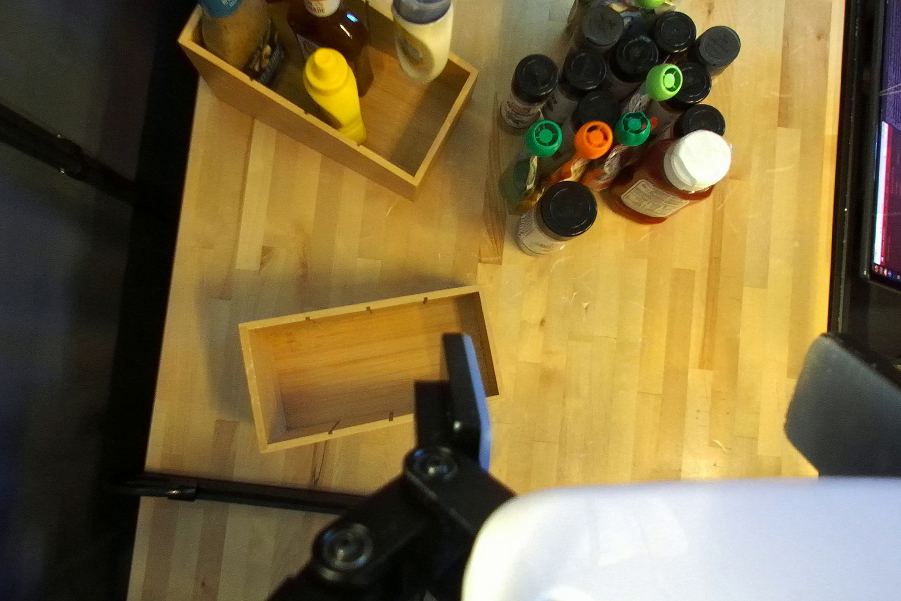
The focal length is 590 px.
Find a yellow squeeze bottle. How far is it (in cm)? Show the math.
Position in the image: (334, 97)
Edge pixels: (320, 107), (357, 85)
Size in the image = sqrt((357 - 320)^2 + (107 - 85)^2) = 43 px
True size: about 4.2 cm
Distance = focal length * true size / size in the image = 590 * 4.2 / 43 = 57.6 cm
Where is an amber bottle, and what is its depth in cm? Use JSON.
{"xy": [339, 40], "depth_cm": 57.5}
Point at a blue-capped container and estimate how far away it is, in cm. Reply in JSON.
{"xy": [235, 29], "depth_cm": 55.9}
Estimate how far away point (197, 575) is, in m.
0.665
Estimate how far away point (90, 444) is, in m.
0.813
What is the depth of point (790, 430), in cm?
15.1
